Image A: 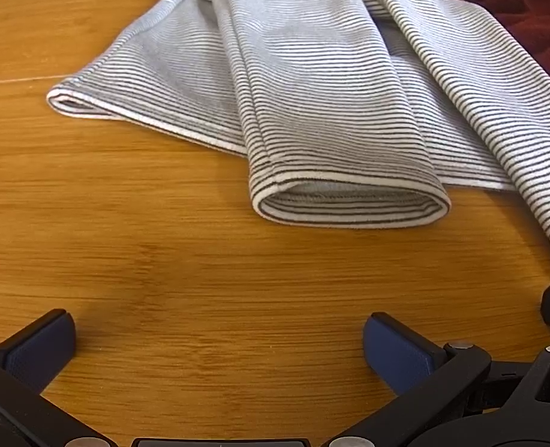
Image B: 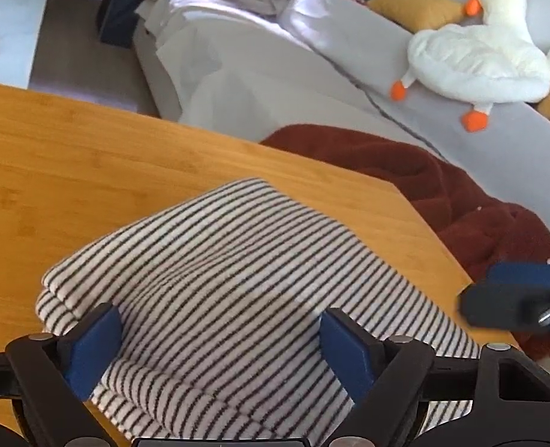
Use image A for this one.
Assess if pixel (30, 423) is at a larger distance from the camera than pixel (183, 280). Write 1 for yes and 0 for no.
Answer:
0
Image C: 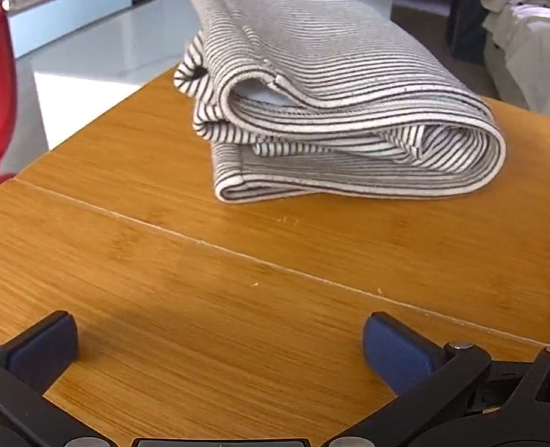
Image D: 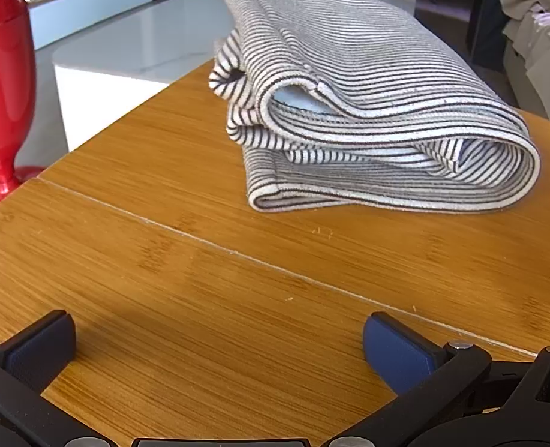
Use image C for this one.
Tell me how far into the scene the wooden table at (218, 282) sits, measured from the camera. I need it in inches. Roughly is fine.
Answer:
The picture puts the wooden table at (218, 282) at a depth of 7 in.
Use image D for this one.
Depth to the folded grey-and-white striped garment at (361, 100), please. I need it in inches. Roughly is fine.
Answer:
Looking through the camera, the folded grey-and-white striped garment at (361, 100) is about 8 in away.
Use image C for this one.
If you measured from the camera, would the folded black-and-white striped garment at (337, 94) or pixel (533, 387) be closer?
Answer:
The nearer to the camera, of the folded black-and-white striped garment at (337, 94) and pixel (533, 387), is pixel (533, 387).
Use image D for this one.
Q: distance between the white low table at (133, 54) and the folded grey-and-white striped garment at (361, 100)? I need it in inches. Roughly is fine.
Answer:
The real-world distance between the white low table at (133, 54) and the folded grey-and-white striped garment at (361, 100) is approximately 24 in.
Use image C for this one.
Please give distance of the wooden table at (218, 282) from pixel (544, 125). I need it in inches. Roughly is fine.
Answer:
Between the wooden table at (218, 282) and pixel (544, 125), the distance is 13 in.
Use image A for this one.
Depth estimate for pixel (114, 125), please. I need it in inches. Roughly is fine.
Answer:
The distance between the lens and pixel (114, 125) is 9 in.
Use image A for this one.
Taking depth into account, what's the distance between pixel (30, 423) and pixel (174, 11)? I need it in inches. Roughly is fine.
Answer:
The straight-line distance between pixel (30, 423) and pixel (174, 11) is 13 in.
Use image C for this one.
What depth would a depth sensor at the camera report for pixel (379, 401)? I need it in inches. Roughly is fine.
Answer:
Pixel (379, 401) sits 6 in from the camera.
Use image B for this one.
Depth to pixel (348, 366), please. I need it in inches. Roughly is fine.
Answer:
From the lens, pixel (348, 366) is about 5 in away.
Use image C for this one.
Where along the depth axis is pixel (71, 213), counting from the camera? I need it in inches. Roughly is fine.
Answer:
Along the camera's viewing axis, pixel (71, 213) is 8 in out.
